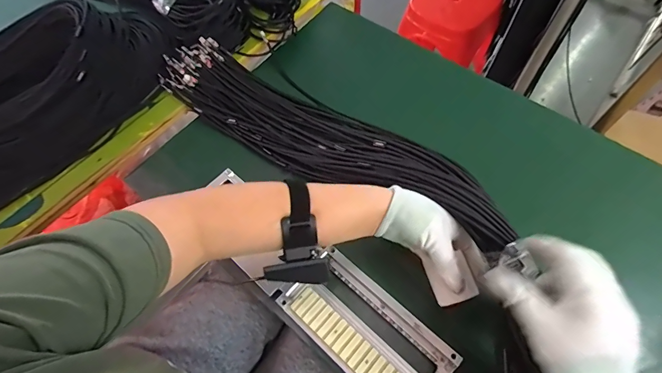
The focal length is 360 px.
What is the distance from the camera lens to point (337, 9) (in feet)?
2.282

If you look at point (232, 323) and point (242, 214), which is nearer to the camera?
point (242, 214)

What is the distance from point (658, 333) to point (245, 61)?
0.699 m

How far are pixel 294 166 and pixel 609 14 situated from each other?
6.823 feet

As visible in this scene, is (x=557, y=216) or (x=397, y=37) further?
(x=397, y=37)

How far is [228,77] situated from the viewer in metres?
0.598

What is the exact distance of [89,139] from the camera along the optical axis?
545 mm

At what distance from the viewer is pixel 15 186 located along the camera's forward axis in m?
0.509

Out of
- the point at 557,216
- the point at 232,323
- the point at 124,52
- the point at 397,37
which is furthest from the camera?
the point at 397,37

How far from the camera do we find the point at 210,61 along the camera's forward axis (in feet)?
1.976

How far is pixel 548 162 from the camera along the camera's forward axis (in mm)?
619

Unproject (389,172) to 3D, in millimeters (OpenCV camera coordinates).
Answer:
(72, -17, 449)

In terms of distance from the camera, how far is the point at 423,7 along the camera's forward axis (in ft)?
4.038

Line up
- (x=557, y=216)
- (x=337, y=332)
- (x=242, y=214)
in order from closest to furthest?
1. (x=242, y=214)
2. (x=337, y=332)
3. (x=557, y=216)

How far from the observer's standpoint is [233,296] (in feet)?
1.666

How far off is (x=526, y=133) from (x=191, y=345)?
2.029 feet

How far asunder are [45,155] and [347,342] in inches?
19.20

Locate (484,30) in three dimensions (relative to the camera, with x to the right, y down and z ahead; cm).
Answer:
(50.4, -51.1, 119.4)

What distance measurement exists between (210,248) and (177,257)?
0.031 metres

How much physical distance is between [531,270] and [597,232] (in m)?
0.301

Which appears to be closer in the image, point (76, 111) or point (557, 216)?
point (76, 111)

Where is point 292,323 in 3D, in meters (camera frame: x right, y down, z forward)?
(-0.048, 0.170, 0.455)

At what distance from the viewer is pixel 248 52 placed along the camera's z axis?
0.644 m
